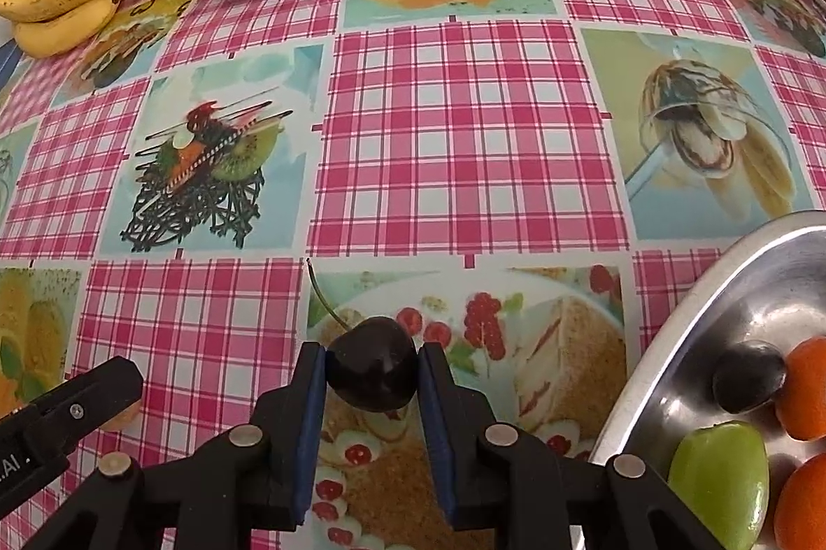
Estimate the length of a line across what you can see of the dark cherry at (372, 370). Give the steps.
Real size ≈ 2.6 cm
Edges: (372, 317), (372, 411)
Size in pixels = 411 - 317 = 94 px
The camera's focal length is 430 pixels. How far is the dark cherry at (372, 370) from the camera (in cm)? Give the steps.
Depth = focal length × real size / size in pixels = 430 × 2.6 / 94 = 11.9 cm
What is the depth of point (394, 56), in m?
0.189
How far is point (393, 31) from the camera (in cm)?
19.6
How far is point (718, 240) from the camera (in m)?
0.125
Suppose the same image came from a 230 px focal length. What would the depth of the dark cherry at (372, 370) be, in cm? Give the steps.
Depth = focal length × real size / size in pixels = 230 × 2.6 / 94 = 6.4 cm
